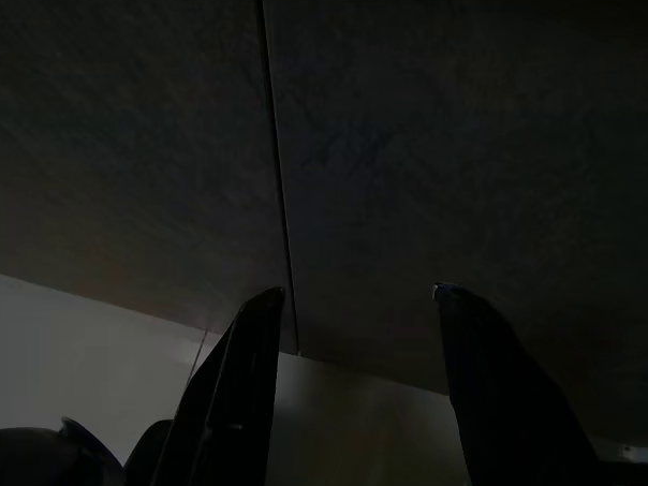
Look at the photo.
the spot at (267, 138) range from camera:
20.1 centimeters
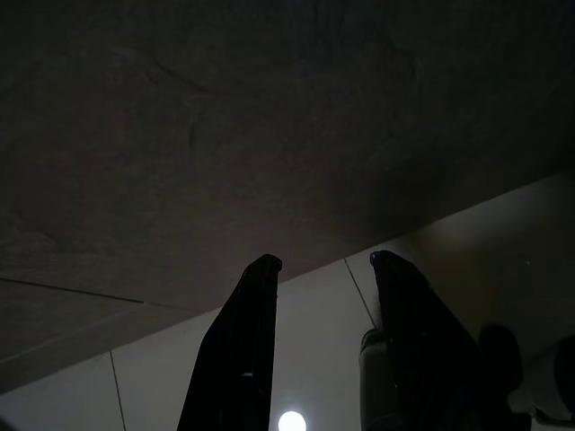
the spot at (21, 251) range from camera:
24.3 centimeters
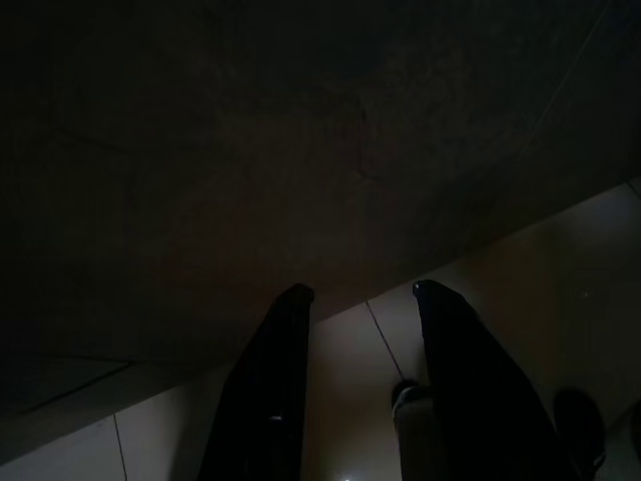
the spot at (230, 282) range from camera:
37.0 centimeters
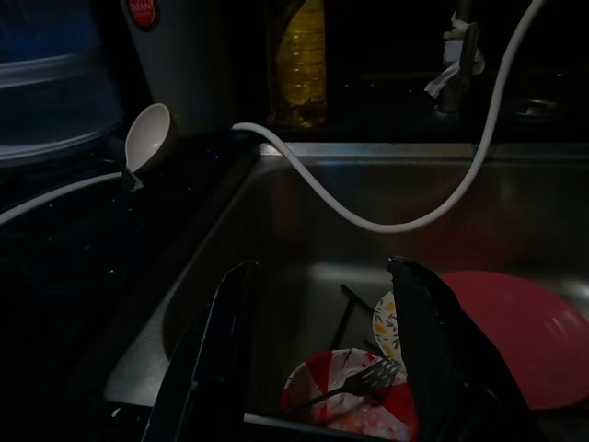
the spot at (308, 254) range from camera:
54.3 centimeters
